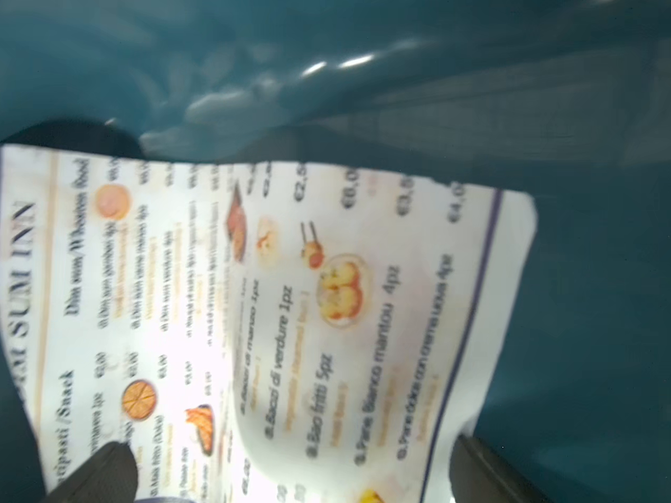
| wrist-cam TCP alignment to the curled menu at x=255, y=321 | 12 mm left, then 25 mm up |
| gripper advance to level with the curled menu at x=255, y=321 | 22 mm |
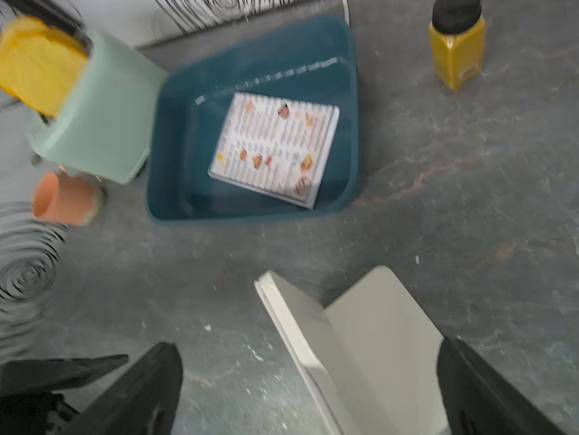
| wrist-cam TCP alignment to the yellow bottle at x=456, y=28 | 141 mm right, then 83 mm up |
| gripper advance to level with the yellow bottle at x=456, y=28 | 261 mm |
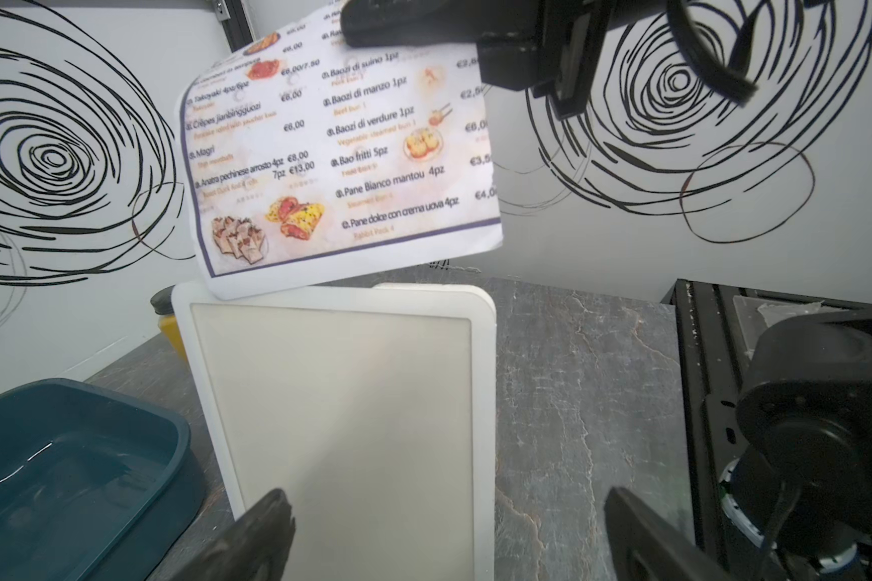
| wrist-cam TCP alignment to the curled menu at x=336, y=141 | 44 mm left, then 82 mm up |
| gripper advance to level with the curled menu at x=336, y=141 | 86 mm |
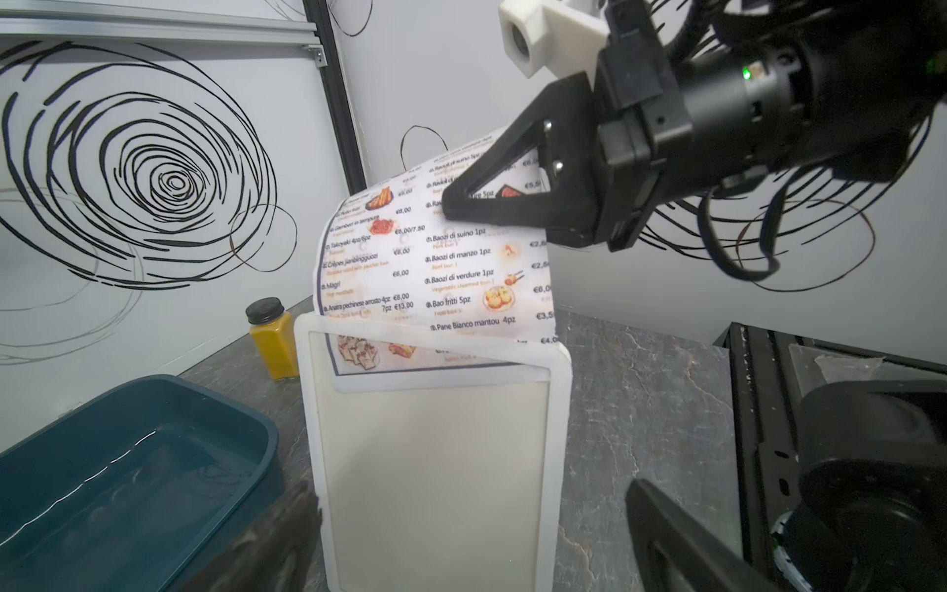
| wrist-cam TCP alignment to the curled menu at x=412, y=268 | 32 mm left, then 20 mm up |
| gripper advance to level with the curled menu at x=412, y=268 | 108 mm |
